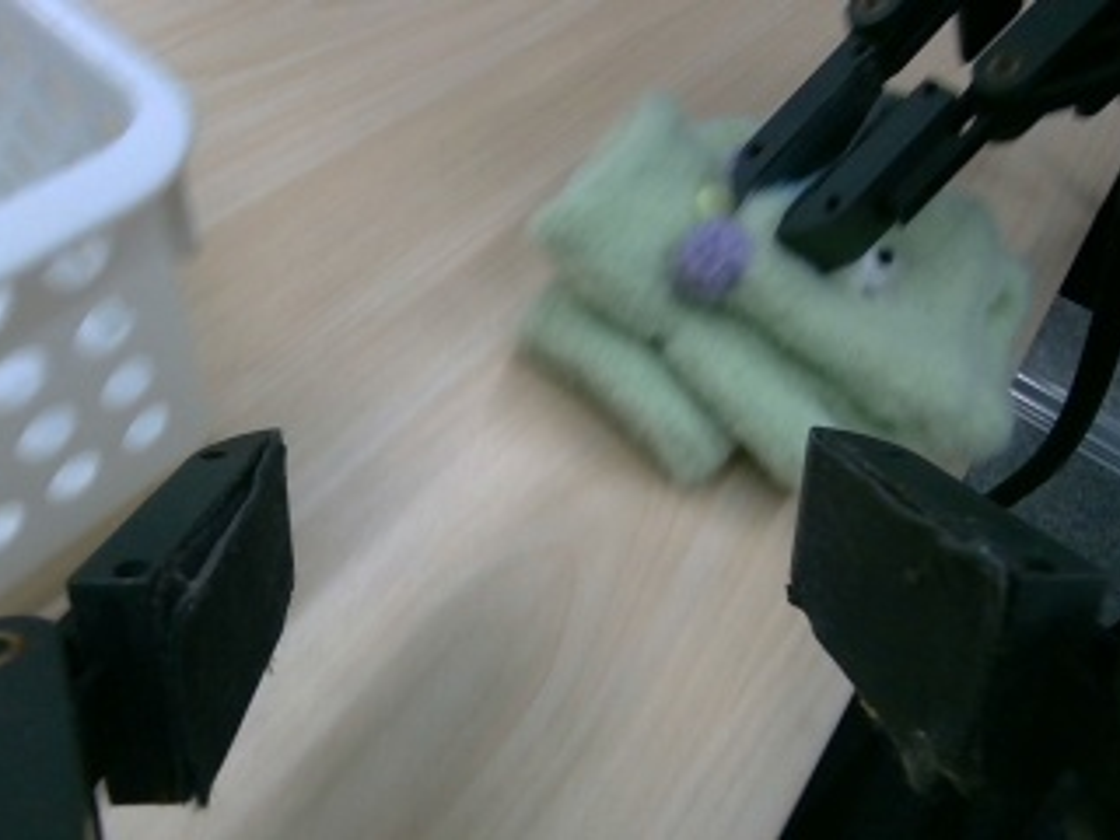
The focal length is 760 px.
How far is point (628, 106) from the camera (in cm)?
25.8
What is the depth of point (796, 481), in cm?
16.8
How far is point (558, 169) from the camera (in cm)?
23.4
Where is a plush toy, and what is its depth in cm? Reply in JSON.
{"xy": [729, 348], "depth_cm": 16.7}
